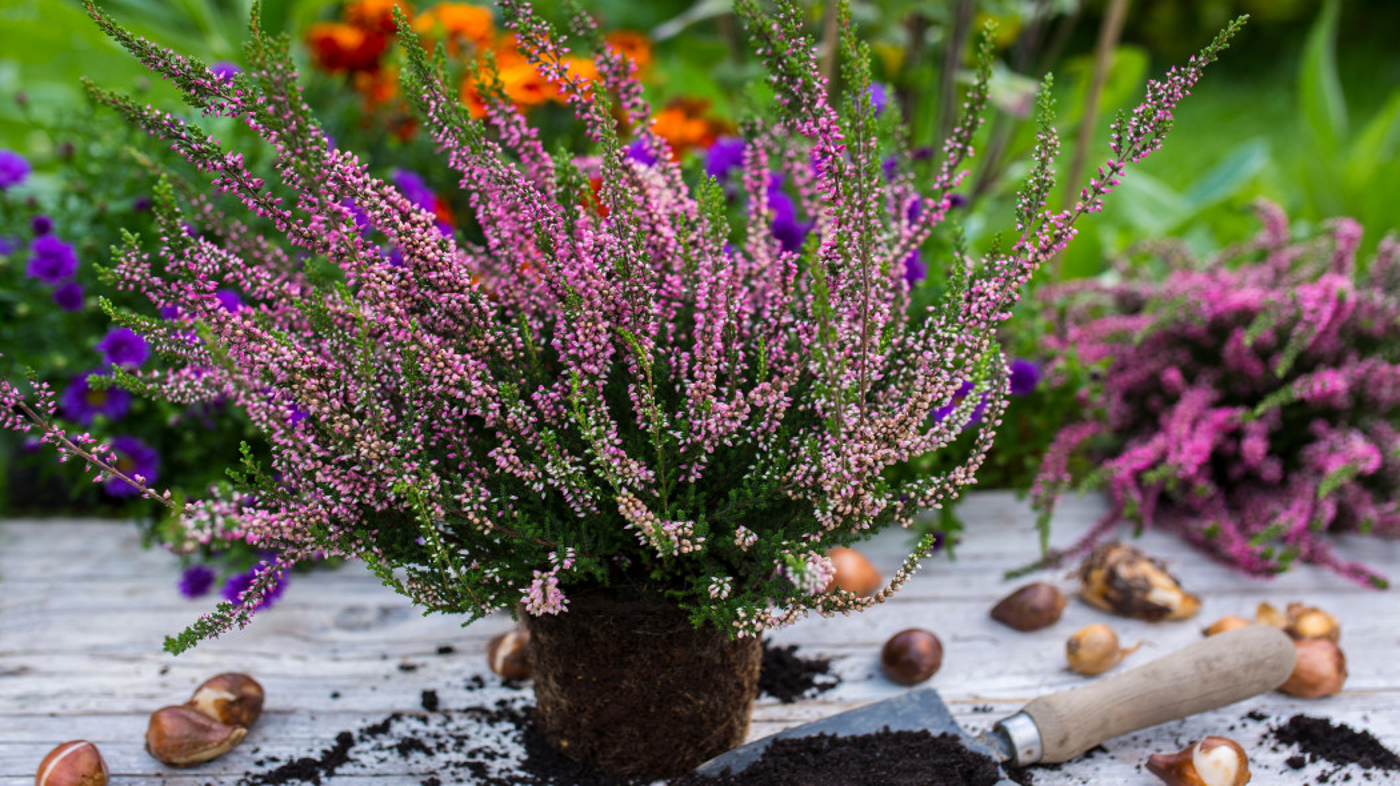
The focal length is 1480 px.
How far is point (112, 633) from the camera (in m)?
0.780
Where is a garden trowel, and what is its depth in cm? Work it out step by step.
Location: (1075, 709)
Edges: (702, 768), (1290, 668)
Size in the image = √((1290 − 702)² + (768 − 668)²) = 596 px
Real size ≈ 26.8 cm
Depth = focal length × real size ÷ size in the image = 1480 × 26.8 ÷ 596 = 66.6 cm
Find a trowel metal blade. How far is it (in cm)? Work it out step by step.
Location: (870, 722)
Edges: (696, 769), (1004, 753)
Size in the image = √((1004 − 696)² + (769 − 753)²) = 308 px
Real size ≈ 13.8 cm
Depth = focal length × real size ÷ size in the image = 1480 × 13.8 ÷ 308 = 66.3 cm
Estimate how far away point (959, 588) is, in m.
0.829
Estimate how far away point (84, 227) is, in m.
0.924
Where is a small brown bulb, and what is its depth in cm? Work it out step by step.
Location: (1132, 585)
Edges: (1080, 565), (1199, 610)
Size in the image = √((1199 − 1080)² + (610 − 565)²) = 127 px
Real size ≈ 6.8 cm
Depth = focal length × real size ÷ size in the image = 1480 × 6.8 ÷ 127 = 79.2 cm
